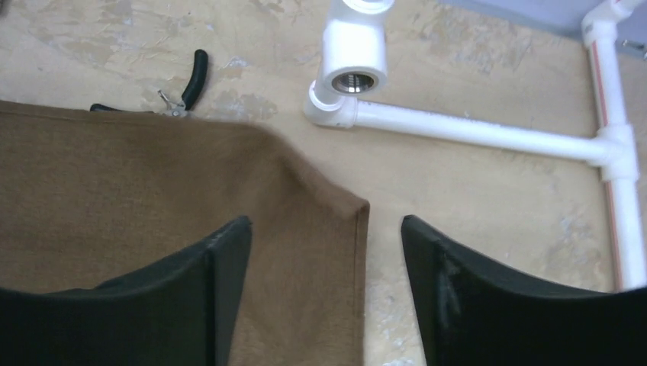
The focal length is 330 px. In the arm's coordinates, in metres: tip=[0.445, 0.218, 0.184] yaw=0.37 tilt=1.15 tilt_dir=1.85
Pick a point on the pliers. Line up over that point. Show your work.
Pliers: at (198, 76)
Spot straight below the gripper: (295, 247)
Gap right in the picture ~ -0.097 m
Gap up in the picture ~ 0.158 m
Picture right, in the arm's axes = (cos(yaw), sin(yaw)) = (cos(0.37), sin(0.37)) = (0.932, 0.362)
Picture up, in the arm's axes = (-sin(yaw), cos(yaw)) = (-0.362, 0.932)
Move = gap right * picture right + gap up * picture up = -0.097 * (0.932, 0.362) + 0.158 * (-0.362, 0.932) = (-0.148, 0.112) m
New position = tip + move = (0.445, 0.218) + (-0.148, 0.112) = (0.297, 0.330) m
Length of the move = sqrt((-0.148)**2 + 0.112**2) = 0.186 m
Lined up before moving (within 0.02 m)? 0.186 >= 0.02, so no
